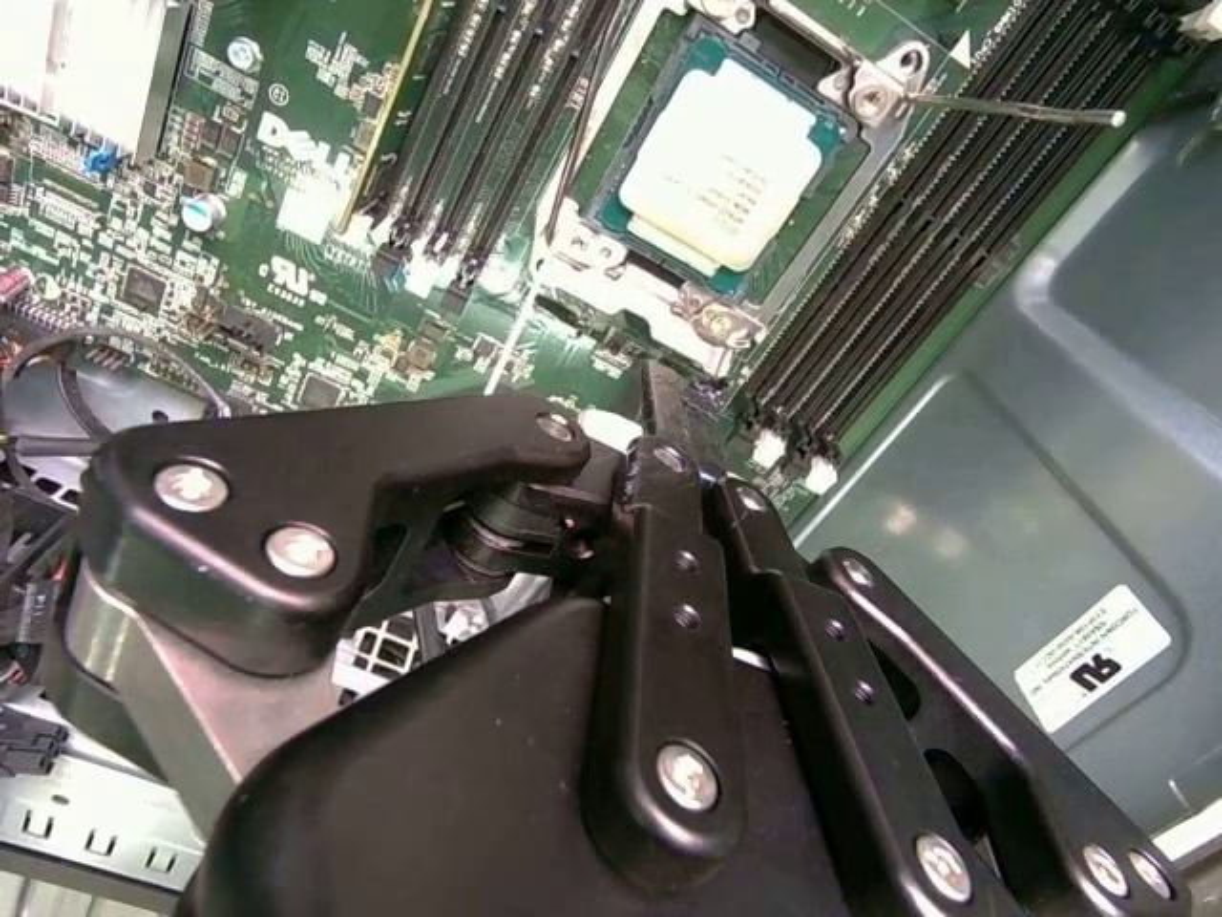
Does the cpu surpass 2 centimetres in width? yes
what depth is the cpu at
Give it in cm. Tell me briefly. From where the picture was taken, the cpu is about 19.7 centimetres away.
